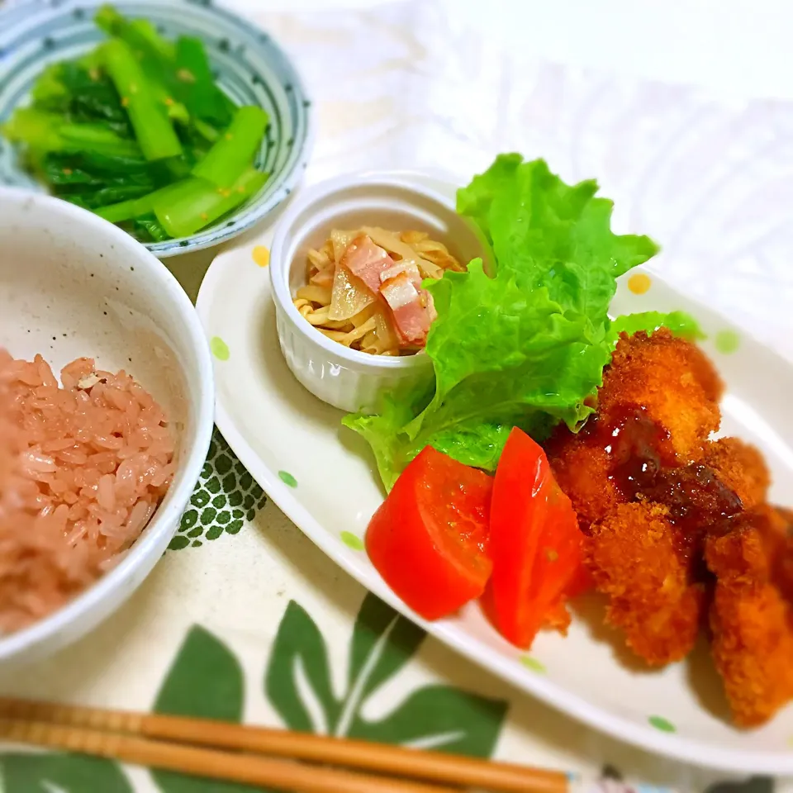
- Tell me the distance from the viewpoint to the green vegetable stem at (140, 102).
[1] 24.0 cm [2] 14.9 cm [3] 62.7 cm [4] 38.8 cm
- 4
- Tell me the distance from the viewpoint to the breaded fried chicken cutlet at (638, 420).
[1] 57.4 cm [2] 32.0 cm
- 2
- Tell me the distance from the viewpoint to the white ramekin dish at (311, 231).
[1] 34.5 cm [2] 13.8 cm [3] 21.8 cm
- 1
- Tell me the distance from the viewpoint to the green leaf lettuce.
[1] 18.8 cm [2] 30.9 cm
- 2
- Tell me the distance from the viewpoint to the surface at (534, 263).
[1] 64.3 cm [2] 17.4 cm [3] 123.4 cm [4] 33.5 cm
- 4
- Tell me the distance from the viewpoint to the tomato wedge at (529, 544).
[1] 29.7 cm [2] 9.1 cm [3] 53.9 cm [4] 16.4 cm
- 1
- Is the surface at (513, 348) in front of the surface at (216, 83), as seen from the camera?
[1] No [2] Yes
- 2
